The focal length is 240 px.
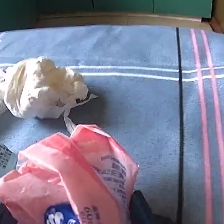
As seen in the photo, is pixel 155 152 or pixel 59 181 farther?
pixel 155 152

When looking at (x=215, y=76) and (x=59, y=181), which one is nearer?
(x=59, y=181)

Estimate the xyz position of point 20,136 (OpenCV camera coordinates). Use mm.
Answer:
(-79, 21, 194)

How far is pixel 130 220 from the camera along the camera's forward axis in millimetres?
100

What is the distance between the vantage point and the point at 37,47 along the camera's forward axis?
1.032ft

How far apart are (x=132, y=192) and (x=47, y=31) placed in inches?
12.35

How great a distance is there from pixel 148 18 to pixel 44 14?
791 mm

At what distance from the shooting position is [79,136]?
0.12 metres

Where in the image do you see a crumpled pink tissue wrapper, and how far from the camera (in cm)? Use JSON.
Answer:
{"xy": [75, 206], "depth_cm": 8.3}

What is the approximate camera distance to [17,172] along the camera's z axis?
95mm

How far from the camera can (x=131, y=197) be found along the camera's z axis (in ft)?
0.35

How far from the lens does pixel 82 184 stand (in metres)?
0.09

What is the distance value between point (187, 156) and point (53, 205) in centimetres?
11.8

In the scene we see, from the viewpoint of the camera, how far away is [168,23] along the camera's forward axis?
59.94 inches

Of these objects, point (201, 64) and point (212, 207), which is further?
point (201, 64)

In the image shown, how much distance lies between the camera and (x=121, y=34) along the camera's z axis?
0.32 metres

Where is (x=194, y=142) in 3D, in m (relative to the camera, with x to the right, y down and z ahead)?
(0.067, 0.023, 0.181)

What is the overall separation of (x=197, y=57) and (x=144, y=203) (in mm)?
207
